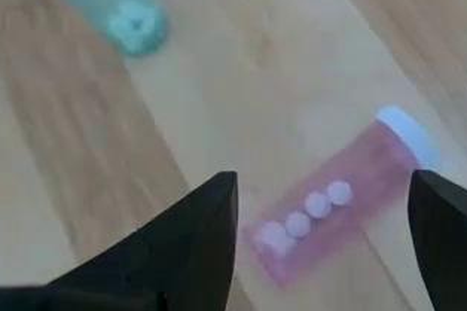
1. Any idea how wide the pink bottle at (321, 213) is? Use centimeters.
about 2.3 centimeters
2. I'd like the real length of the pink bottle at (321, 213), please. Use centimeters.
about 7.1 centimeters
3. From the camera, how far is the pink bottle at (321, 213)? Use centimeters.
about 16.1 centimeters
